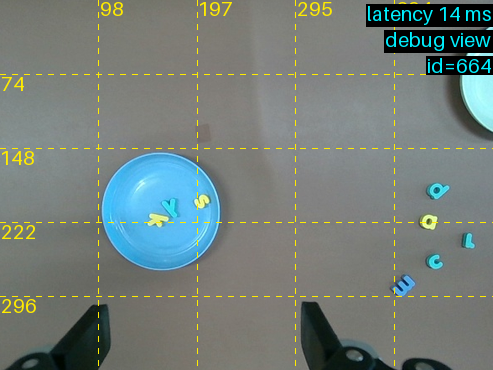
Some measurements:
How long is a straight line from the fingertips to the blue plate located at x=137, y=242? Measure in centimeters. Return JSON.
{"value_cm": 42.8}
